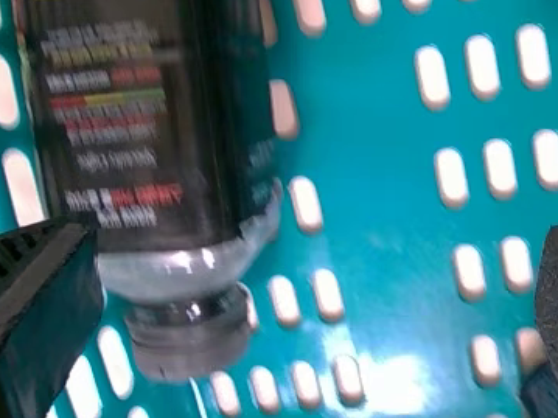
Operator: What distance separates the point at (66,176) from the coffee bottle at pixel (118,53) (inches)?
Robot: 1.5
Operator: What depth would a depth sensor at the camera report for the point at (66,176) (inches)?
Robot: 7.0
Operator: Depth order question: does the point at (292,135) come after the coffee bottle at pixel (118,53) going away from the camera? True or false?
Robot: True
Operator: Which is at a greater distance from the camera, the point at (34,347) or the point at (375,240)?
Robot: point at (375,240)
